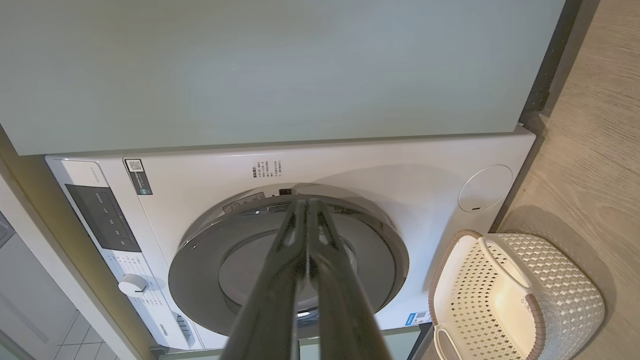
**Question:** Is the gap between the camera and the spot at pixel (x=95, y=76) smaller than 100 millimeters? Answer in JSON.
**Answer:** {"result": false}

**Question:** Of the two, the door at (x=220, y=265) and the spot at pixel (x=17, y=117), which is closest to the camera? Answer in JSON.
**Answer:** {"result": "spot at pixel (x=17, y=117)"}

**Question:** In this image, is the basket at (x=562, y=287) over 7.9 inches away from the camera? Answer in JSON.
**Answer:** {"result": true}

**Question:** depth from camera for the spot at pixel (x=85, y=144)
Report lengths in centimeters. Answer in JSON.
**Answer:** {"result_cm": 35.4}

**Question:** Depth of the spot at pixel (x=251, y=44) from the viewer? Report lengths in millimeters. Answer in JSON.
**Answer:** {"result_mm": 328}

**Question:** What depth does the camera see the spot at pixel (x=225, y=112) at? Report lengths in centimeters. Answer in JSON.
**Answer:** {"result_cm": 36.7}

